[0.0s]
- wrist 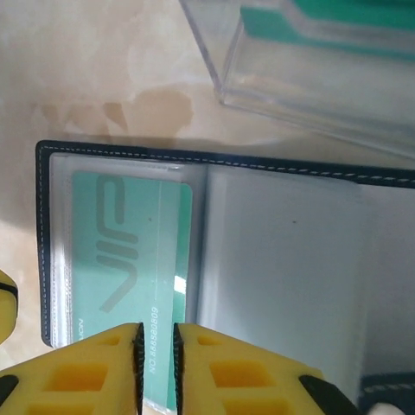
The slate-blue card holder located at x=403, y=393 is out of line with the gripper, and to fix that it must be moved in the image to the left.
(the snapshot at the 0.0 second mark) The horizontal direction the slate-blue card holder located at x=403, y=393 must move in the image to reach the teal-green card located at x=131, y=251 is left.
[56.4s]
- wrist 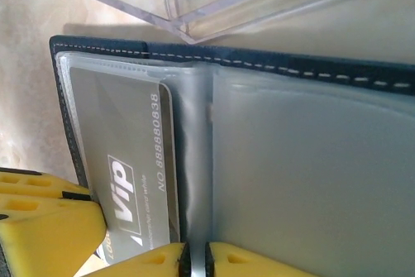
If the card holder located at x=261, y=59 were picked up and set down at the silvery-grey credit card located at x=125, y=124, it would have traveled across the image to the left.
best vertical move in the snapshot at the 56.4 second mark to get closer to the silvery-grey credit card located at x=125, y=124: up
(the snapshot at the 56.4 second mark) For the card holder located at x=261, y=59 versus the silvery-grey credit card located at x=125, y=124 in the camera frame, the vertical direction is up.
